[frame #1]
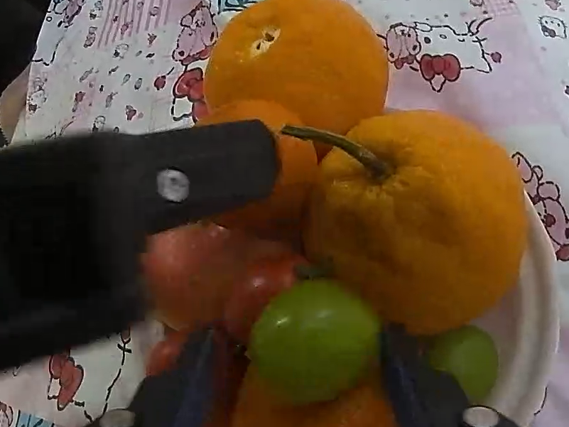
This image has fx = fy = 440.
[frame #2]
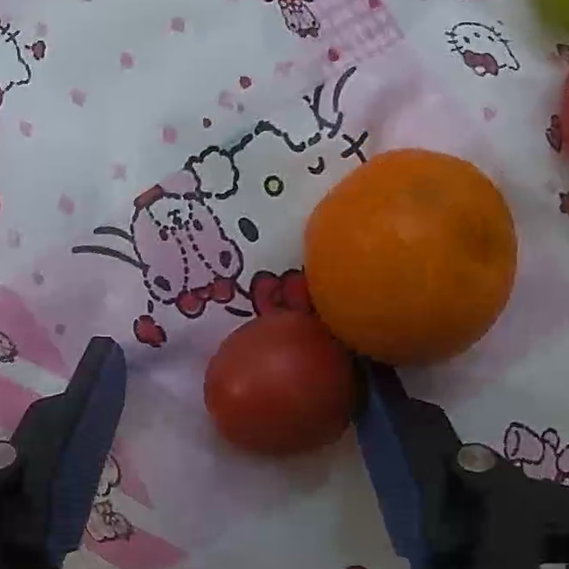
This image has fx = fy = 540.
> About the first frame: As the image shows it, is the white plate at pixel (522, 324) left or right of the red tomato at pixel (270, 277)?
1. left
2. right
2.
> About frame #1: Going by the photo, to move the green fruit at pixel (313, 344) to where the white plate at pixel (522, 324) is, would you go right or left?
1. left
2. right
2.
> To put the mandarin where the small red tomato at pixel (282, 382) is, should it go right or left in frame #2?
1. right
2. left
2.
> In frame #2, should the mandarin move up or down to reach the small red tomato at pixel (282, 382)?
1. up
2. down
2.
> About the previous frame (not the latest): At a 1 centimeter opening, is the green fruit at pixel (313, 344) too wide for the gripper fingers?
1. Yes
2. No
1.
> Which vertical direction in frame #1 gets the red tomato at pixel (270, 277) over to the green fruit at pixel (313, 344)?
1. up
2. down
2.
